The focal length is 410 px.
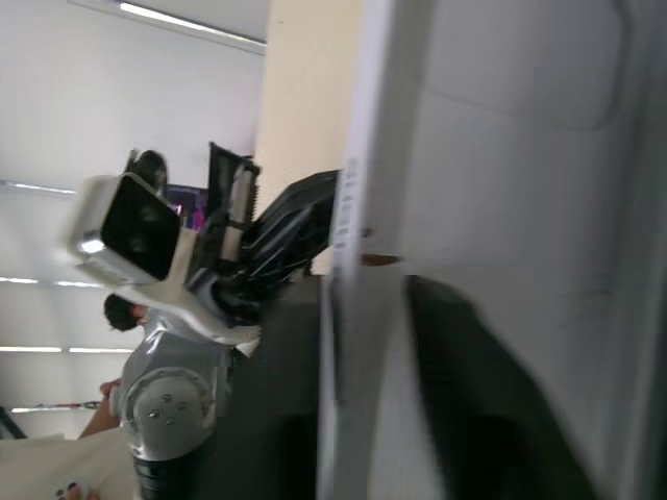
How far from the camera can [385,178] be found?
9.2 cm

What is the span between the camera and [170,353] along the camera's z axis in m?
0.246

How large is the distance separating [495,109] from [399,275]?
51 millimetres

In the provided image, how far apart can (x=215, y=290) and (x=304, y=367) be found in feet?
0.427

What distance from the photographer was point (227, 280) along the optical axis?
18.3 centimetres

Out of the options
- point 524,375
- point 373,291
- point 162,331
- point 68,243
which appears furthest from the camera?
point 162,331

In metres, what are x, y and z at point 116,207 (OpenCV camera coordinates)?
(-0.089, -0.018, 0.171)

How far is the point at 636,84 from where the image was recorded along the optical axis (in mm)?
113

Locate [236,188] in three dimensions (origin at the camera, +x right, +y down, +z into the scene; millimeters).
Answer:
(-47, -32, 210)

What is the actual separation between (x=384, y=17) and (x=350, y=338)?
66 mm

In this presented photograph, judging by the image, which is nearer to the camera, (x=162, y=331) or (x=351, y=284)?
(x=351, y=284)

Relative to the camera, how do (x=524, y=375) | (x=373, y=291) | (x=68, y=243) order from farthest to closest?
(x=68, y=243)
(x=373, y=291)
(x=524, y=375)

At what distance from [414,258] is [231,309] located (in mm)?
118

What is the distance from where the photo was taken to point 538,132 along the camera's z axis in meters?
0.107

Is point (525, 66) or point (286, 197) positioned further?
point (286, 197)

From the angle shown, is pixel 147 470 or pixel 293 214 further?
pixel 147 470

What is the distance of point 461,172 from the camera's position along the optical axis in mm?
103

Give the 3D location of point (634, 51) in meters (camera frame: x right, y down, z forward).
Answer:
(0.084, -0.055, 0.112)

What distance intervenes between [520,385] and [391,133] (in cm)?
5.7

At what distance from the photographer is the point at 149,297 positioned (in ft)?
0.599

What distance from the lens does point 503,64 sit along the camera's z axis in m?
0.106

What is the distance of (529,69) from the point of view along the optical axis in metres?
0.108

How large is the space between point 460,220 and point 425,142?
21 mm
